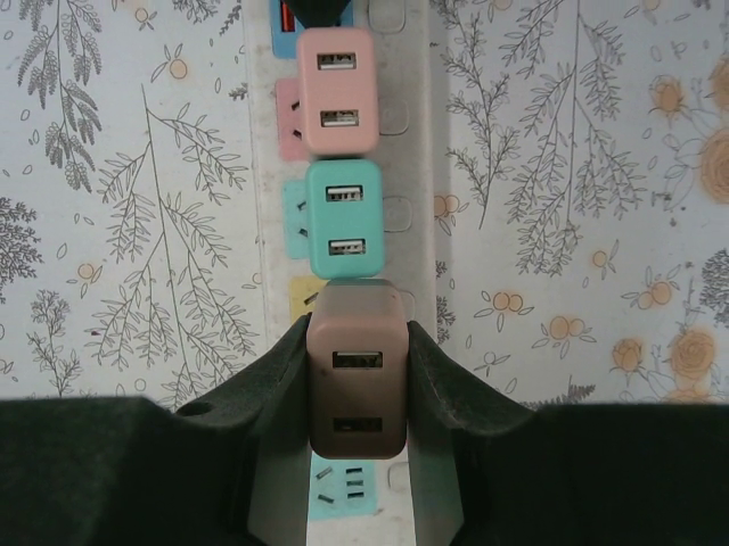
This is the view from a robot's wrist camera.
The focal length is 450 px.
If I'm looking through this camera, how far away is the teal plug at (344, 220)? 0.150 meters
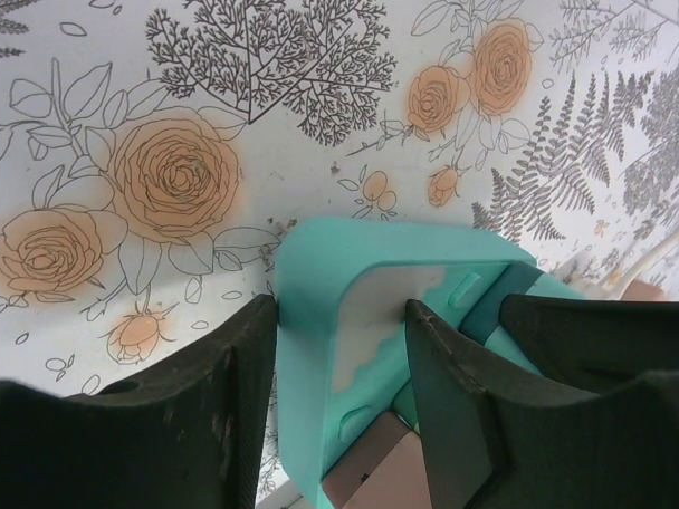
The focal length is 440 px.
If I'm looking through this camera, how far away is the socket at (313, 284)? 0.130 meters
